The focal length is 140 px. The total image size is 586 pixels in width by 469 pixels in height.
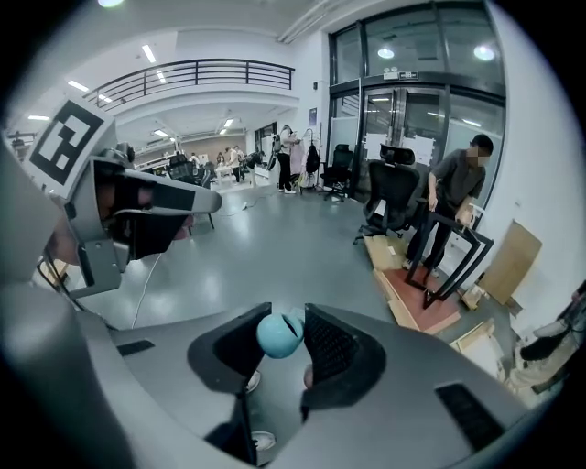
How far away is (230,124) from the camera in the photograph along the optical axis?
388.5 cm

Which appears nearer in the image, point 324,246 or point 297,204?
point 324,246

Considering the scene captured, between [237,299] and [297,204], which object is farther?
[297,204]

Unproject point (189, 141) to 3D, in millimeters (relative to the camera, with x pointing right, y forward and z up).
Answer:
(-3931, 3941, 3541)

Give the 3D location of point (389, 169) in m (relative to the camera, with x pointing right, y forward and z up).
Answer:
(0.852, 1.018, 0.574)

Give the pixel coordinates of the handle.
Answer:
(277, 335)

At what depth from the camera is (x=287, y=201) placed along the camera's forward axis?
2.784 metres

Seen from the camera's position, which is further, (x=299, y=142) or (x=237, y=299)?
(x=299, y=142)

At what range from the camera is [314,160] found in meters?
2.744

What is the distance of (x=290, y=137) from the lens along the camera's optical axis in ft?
8.853

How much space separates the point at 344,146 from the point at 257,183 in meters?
2.605

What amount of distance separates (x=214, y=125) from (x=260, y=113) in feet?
6.225

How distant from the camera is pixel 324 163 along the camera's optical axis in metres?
3.000

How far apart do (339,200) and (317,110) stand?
7.046ft

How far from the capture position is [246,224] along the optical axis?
6.640 ft

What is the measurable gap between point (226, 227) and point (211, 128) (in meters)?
4.890

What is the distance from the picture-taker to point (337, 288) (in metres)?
1.142

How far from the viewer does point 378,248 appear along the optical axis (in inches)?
53.89
